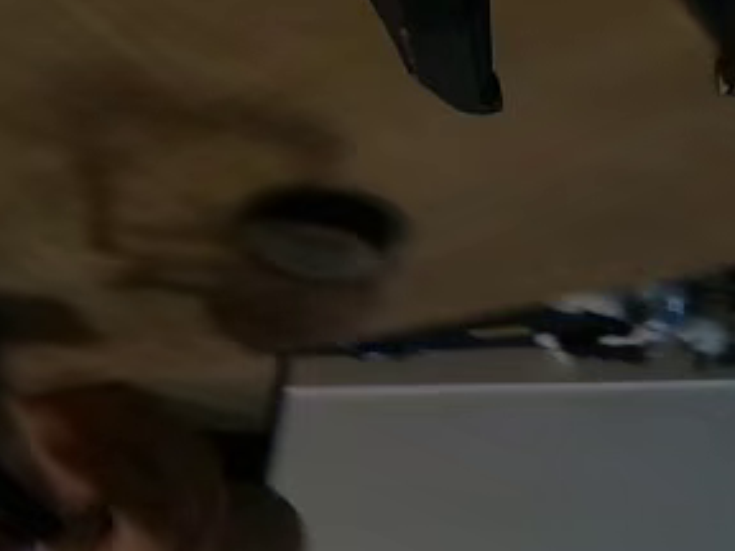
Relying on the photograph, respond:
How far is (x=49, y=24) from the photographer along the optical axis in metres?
0.300

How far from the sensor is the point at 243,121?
33.9cm

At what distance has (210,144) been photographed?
0.355 m

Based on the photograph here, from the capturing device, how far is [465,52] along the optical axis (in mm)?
91

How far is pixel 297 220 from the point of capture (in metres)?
0.399
